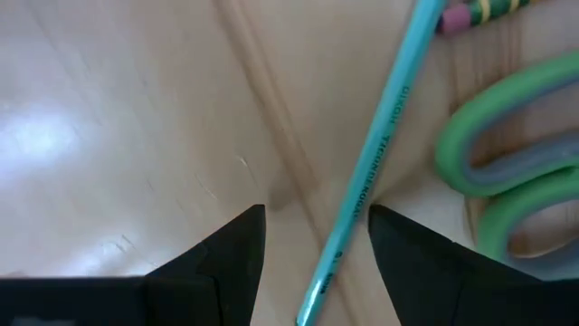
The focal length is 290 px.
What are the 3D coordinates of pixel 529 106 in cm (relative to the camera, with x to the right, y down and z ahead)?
(7.1, -1.8, 8.6)

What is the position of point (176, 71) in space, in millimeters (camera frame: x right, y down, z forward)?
(-37, -30, 94)

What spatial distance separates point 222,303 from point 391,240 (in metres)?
0.052

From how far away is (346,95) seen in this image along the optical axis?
0.092 m

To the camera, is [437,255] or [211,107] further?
[211,107]

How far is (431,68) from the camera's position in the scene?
0.086m

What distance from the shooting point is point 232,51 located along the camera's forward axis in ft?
0.295

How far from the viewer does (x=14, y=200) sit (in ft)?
0.399

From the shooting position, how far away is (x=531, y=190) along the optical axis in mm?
89

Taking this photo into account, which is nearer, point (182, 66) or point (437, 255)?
point (437, 255)

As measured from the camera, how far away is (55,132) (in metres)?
0.107

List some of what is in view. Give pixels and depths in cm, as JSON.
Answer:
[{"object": "teal pen", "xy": [380, 136], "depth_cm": 9.5}, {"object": "green-handled scissors", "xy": [507, 136], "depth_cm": 9.1}]

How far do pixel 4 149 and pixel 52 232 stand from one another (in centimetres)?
3.8

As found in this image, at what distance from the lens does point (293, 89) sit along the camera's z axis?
93 mm

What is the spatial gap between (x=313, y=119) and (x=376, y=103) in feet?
0.067

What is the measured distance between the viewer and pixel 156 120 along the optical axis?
101 mm

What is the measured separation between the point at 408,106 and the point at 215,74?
2.42 inches
